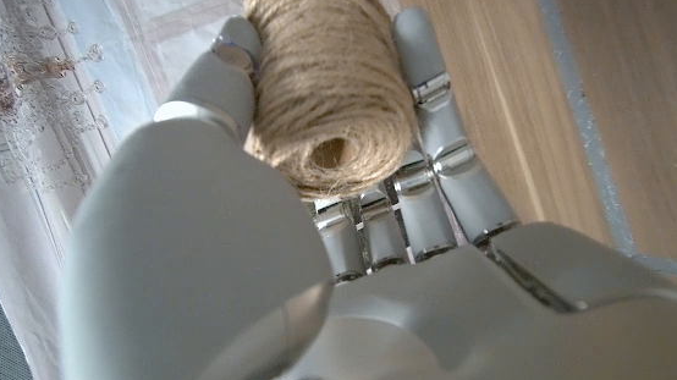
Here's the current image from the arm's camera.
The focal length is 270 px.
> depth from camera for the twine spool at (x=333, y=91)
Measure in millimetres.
87
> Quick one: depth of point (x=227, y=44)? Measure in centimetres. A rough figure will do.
9
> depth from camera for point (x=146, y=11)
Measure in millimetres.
484
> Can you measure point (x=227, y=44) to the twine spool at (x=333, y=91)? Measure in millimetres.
37
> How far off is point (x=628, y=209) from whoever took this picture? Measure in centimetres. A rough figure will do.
30
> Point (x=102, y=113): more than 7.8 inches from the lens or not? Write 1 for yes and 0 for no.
1
